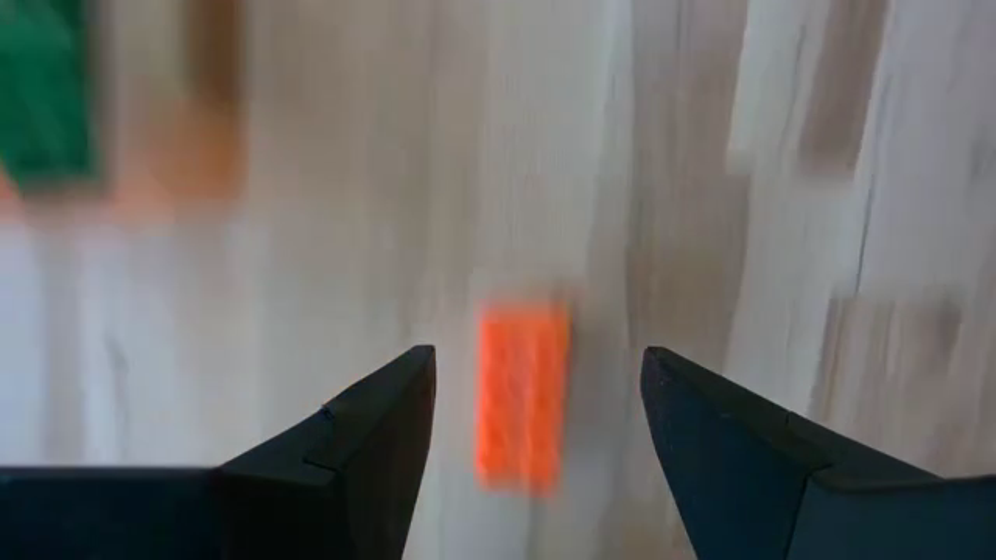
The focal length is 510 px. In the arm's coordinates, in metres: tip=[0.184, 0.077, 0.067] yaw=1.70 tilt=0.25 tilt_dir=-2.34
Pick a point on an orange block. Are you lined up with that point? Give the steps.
Orange block: at (523, 344)
Where the gripper would land: (563, 303)
Error right in the picture ~ -0.014 m
Error up in the picture ~ -0.012 m
Picture right, in the arm's axes = (cos(yaw), sin(yaw)) = (cos(1.70), sin(1.70)) = (-0.129, 0.992)
Picture up, in the arm's axes = (-sin(yaw), cos(yaw)) = (-0.992, -0.129)
Move = error right * picture right + error up * picture up = -0.014 * (-0.129, 0.992) + (-0.012) * (-0.992, -0.129) = (0.014, -0.012) m
Target = tip + move = (0.184, 0.077) + (0.014, -0.012) = (0.198, 0.065) m
Distance to move = sqrt(0.014**2 + (-0.012)**2) = 0.018 m
Lined up (within 0.02 m)? 0.018 < 0.02, so yes
